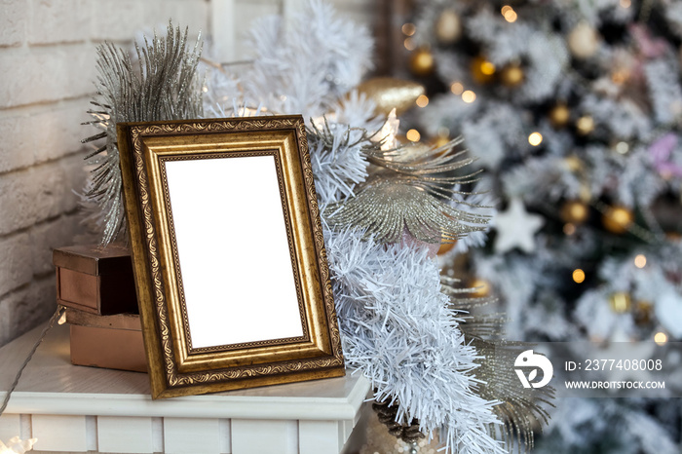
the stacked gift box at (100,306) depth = 0.899 m
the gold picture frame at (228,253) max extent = 0.236 m
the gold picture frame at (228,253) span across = 0.166 m
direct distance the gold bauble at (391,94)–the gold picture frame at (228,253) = 0.507 m
